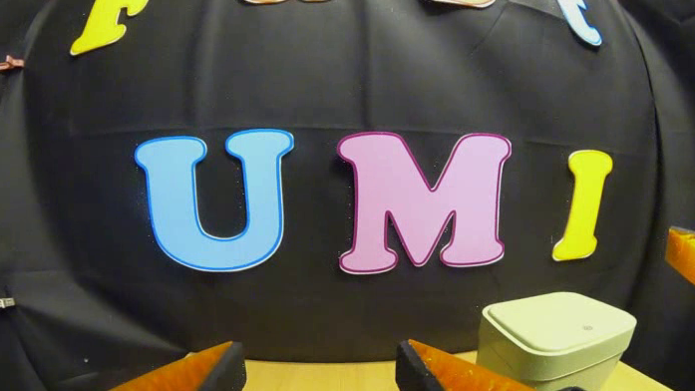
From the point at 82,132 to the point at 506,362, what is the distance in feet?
2.951

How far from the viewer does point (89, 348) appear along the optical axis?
50.7 centimetres

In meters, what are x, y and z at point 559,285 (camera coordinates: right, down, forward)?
(0.531, 0.242, 0.631)

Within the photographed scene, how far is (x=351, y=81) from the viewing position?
0.576 metres

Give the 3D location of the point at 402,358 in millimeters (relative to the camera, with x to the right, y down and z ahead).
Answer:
(28, 88, 134)

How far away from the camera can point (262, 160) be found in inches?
21.89

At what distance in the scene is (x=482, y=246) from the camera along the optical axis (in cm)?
61.5

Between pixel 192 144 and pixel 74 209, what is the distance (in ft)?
1.088

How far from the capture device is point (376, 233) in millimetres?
595

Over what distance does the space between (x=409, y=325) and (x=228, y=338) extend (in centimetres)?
41.5

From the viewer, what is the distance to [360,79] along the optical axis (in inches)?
22.71

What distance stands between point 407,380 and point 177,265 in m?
0.574

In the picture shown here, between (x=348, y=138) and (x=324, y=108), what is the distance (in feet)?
0.257

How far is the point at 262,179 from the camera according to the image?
558 millimetres

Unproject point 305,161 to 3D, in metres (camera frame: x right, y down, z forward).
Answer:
(-0.075, -0.071, 0.571)

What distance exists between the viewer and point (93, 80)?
0.500 m

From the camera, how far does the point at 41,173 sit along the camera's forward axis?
0.472 meters

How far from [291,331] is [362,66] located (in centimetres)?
64.6
